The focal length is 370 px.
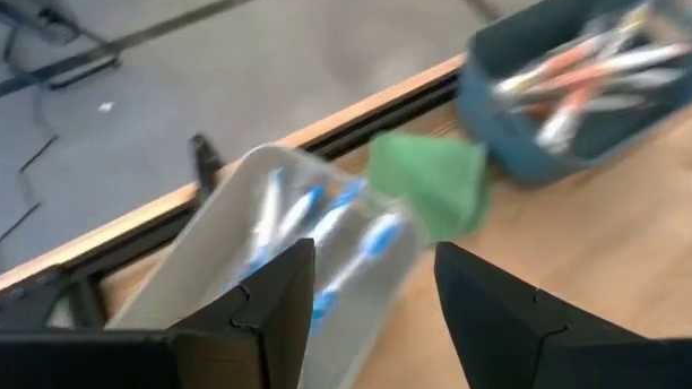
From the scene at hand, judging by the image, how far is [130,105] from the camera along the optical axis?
138.9 cm

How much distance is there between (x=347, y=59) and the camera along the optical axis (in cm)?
150.0

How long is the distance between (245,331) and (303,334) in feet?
0.119

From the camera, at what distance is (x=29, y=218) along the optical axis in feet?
3.932

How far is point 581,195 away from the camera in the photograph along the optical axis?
33.6 centimetres

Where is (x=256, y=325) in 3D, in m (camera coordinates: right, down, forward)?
(-0.015, 0.022, 0.060)

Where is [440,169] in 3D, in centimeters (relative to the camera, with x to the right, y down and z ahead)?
(8.2, -2.2, 32.1)

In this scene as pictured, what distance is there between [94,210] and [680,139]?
4.782ft

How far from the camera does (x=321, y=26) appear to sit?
1.574 meters

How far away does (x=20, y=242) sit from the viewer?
1166 millimetres

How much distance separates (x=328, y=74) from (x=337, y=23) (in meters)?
0.282

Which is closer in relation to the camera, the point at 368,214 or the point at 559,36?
the point at 368,214

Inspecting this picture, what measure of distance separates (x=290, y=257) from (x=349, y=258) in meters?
0.150

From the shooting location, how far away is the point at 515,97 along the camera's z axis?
0.286 metres

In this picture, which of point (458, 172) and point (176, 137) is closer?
point (458, 172)

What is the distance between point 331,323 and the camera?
0.244m

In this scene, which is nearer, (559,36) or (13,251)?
(559,36)

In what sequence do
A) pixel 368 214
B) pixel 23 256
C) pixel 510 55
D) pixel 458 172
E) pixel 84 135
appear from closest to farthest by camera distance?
1. pixel 368 214
2. pixel 458 172
3. pixel 510 55
4. pixel 23 256
5. pixel 84 135

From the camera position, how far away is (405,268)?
0.236 metres

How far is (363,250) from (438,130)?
6.99 inches

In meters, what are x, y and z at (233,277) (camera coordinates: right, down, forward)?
(-0.076, 0.056, 0.245)

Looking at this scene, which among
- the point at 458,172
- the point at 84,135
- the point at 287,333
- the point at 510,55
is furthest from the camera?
the point at 84,135

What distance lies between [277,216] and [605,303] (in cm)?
27.4
